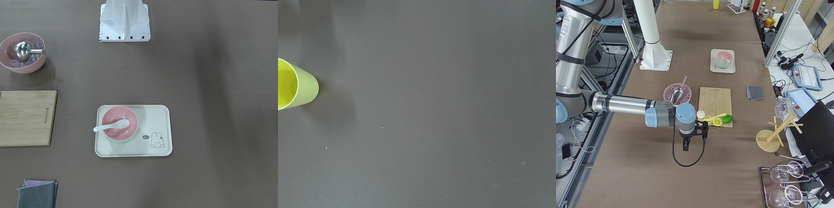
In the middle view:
Check: the surface at x=379, y=192 nearer than 60 cm to camera? -> yes
If I'm looking through this camera, how far away is the surface at x=546, y=86 (cm)? -> Looks like 36.3 cm.
How far off is the surface at x=459, y=117 from whoever took this picture (cm)? -> Around 36.2 cm.
How far is the surface at x=451, y=90 from where the picture was taken (cm)? -> It's about 36.1 cm away.
How far does the surface at x=432, y=83 lie from the point of view of this shot (cm)? -> Its depth is about 36.0 cm.
Less than 20 cm between the lens and the surface at x=436, y=146? -> no
How far is the surface at x=423, y=87 from where the picture was taken (cm)? -> The camera is 36.0 cm from the surface at x=423, y=87.
